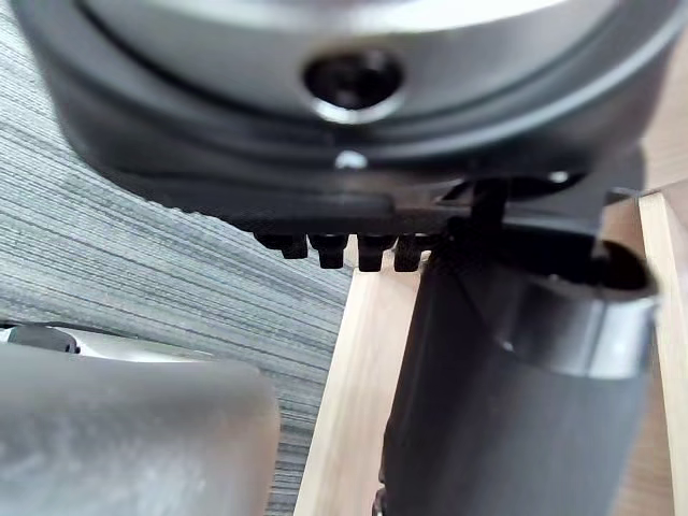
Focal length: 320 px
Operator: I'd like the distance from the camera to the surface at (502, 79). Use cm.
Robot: 4.1 centimetres
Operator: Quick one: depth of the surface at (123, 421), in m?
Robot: 0.077 metres
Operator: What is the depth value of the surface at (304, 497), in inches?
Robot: 20.8 inches
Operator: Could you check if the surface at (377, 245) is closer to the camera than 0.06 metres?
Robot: no
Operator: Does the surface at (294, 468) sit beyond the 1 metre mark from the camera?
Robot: no
